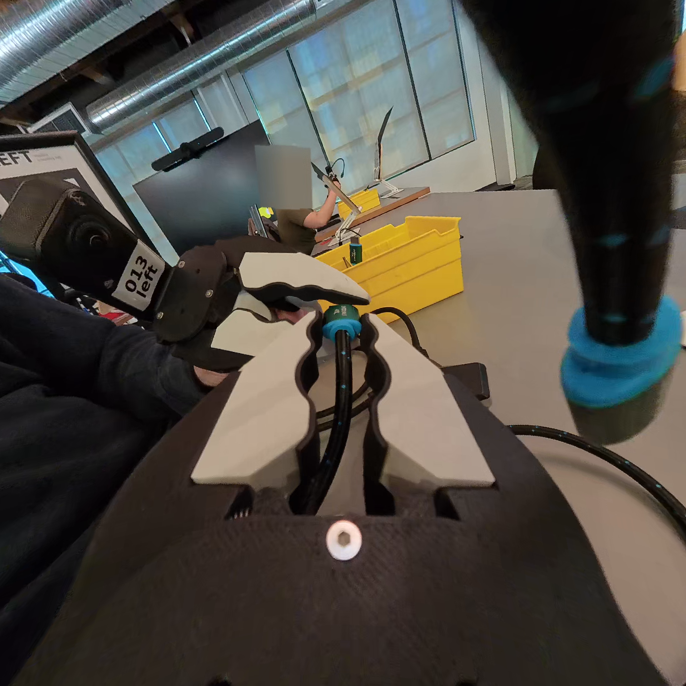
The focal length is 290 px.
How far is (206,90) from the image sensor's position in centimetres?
387.6

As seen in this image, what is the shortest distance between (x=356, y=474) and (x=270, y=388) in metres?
0.168

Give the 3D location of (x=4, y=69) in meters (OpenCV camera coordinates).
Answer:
(-2.768, -2.239, 2.356)

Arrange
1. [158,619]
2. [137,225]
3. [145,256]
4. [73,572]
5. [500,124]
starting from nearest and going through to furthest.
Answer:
[158,619], [145,256], [73,572], [137,225], [500,124]

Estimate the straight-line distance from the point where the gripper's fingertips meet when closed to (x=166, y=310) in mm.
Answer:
133

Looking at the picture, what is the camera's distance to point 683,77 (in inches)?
7.41

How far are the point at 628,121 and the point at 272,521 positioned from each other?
7.4 cm

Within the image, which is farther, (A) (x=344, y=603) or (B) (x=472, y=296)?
(B) (x=472, y=296)

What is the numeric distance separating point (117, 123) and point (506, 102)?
5155 mm

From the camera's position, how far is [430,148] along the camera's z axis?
4.495 m

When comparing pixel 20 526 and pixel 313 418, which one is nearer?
pixel 313 418

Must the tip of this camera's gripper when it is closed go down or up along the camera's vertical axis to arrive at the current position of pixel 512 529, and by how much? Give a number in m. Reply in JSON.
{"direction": "down", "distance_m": 0.050}

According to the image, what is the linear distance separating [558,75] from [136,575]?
8.7 centimetres

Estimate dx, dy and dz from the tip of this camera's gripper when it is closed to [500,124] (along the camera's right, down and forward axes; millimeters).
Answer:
(2263, -3139, 3995)

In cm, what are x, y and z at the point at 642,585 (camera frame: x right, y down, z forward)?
(12.7, 10.3, 12.2)

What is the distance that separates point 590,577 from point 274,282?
17.3cm

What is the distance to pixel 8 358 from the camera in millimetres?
284

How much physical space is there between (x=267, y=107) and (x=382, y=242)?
16.401ft

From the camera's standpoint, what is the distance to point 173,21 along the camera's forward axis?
3.156 metres

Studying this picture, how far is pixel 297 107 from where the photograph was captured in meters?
4.212

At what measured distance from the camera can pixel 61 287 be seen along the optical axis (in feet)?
2.058

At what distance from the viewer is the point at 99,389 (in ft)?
1.159

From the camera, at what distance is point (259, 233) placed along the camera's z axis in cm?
188.7

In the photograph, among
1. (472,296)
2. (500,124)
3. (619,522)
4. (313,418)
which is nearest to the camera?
(313,418)

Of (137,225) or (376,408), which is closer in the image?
(376,408)

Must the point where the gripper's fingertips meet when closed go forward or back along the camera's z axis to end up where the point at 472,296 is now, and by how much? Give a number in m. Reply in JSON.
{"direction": "forward", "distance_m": 0.247}

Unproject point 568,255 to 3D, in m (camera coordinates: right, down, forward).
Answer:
(0.308, -0.120, 0.394)
